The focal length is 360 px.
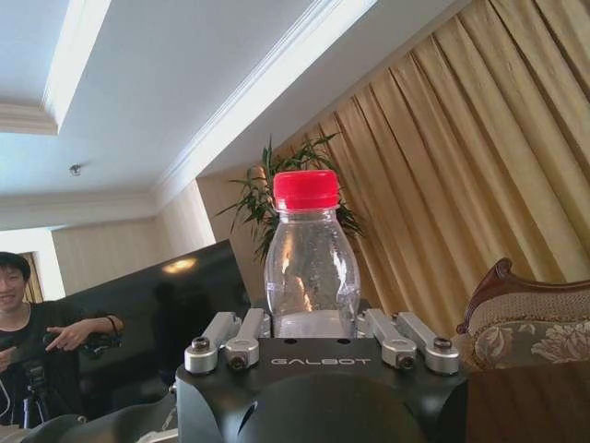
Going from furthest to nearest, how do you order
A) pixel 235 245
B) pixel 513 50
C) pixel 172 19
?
1. pixel 235 245
2. pixel 513 50
3. pixel 172 19

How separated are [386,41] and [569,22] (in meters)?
0.925

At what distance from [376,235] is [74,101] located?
2189mm

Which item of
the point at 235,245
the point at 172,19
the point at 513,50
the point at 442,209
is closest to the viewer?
the point at 172,19

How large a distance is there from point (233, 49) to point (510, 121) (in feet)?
5.506

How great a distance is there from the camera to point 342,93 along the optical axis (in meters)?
2.611

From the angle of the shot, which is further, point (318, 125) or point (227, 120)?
point (318, 125)

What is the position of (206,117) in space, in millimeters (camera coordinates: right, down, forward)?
(-619, -778, 2652)

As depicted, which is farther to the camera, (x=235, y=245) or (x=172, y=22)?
(x=235, y=245)

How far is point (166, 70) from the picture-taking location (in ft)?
6.645

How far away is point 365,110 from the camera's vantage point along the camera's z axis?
277.4cm

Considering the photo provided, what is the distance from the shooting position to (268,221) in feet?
8.139

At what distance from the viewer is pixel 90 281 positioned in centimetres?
310.0

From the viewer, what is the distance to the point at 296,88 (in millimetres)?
2264

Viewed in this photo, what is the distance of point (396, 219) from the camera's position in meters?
2.698

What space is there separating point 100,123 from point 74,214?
4.191 ft

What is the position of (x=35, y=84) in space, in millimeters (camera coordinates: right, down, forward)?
(-1438, -782, 2012)

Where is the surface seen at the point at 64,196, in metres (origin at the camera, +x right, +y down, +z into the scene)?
(-1.863, -0.224, 2.939)

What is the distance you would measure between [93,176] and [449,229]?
2679mm

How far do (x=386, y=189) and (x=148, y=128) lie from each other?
1768 millimetres

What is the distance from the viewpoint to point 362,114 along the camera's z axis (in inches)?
110.15

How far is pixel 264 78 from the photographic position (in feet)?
7.605

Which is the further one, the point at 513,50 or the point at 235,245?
the point at 235,245
